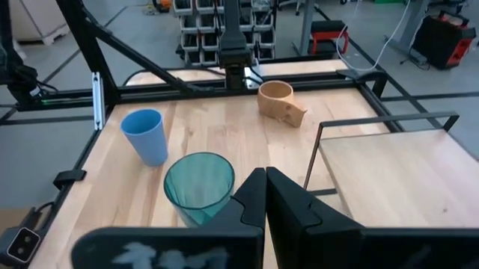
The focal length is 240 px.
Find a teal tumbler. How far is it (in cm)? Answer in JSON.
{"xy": [198, 185], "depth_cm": 36.2}
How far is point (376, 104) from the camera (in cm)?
63.6
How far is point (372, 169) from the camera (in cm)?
31.7
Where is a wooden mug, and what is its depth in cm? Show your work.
Pixel: (280, 107)
Endpoints: (258, 92), (306, 111)
Span in pixels = sqrt((306 - 258)**2 + (111 - 92)**2) = 52 px
Actual span ~ 12.9 cm
Distance from the camera = focal length * actual span / span in pixels = 240 * 12.9 / 52 = 59.5 cm
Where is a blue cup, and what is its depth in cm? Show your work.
Pixel: (142, 124)
Endpoints: (134, 111), (165, 159)
Span in pixels = sqrt((165 - 134)**2 + (159 - 111)**2) = 57 px
Actual span ~ 11.9 cm
Distance from the camera = focal length * actual span / span in pixels = 240 * 11.9 / 57 = 50.1 cm
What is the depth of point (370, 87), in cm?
71.5
